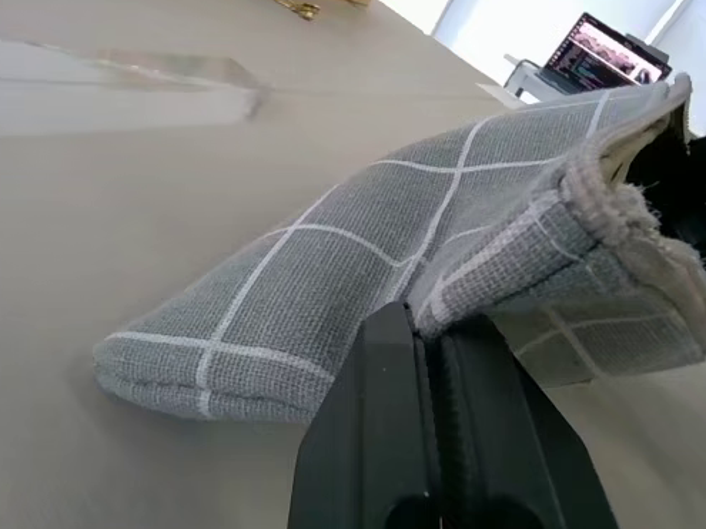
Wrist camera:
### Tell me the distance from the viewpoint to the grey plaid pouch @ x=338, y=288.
11.9 cm

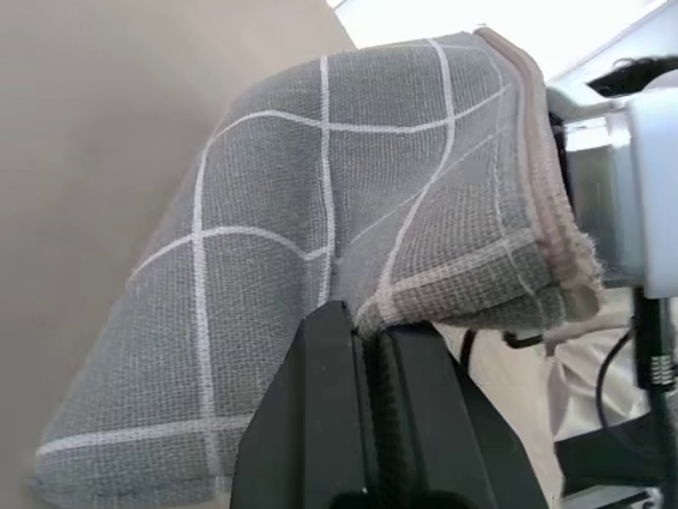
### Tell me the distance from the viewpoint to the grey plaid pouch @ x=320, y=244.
12.5 cm

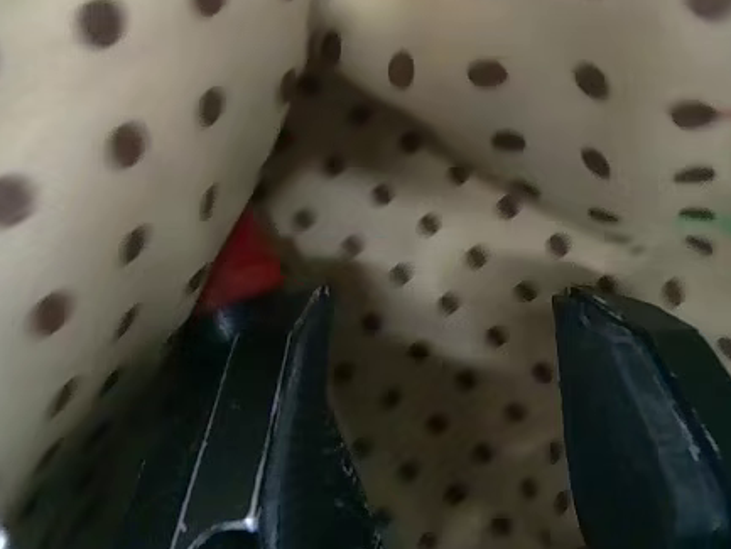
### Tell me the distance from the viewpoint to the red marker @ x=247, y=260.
8.4 cm

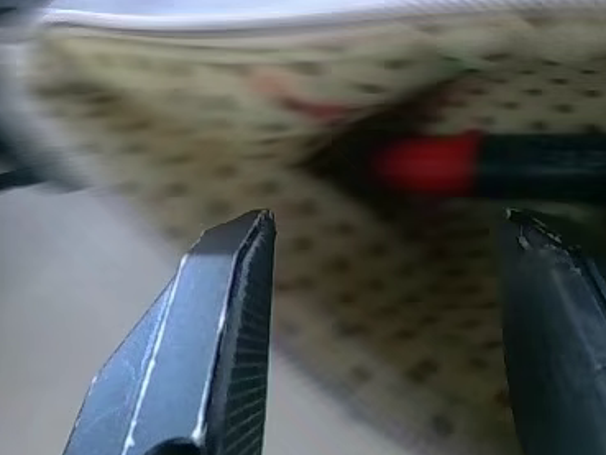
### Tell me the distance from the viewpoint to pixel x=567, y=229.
7.9 cm

